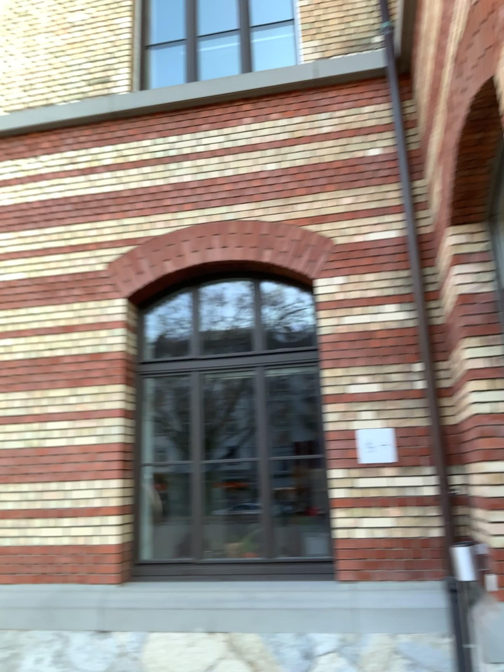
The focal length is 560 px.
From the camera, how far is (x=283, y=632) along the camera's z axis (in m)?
3.95

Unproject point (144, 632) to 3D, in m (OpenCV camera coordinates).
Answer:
(-0.79, 2.25, 4.15)

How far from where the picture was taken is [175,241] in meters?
4.99

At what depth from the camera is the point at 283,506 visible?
4559 millimetres

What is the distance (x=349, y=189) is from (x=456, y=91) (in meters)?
1.86

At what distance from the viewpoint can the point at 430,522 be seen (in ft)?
13.0

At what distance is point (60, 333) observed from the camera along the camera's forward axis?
4.91 m

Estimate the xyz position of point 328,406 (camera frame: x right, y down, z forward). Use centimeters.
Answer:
(61, 62, 444)

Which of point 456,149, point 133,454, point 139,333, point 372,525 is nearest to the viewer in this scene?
point 456,149

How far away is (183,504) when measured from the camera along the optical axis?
15.2 feet

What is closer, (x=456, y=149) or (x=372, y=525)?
(x=456, y=149)

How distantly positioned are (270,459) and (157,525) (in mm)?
1068

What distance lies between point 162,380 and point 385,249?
2.21m

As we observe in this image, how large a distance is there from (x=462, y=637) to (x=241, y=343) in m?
2.72

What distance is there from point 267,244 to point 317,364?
1.12 metres

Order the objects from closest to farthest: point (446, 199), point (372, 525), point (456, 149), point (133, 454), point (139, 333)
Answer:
point (456, 149) < point (446, 199) < point (372, 525) < point (133, 454) < point (139, 333)

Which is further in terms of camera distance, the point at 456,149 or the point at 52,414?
the point at 52,414

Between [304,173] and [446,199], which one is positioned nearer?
[446,199]

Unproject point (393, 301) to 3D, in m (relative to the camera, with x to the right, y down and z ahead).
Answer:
(1.14, -0.22, 4.49)

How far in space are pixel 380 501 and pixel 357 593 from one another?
25.6 inches

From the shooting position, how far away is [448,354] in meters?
3.79

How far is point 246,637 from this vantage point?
399cm

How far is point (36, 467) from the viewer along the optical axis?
4.63 metres
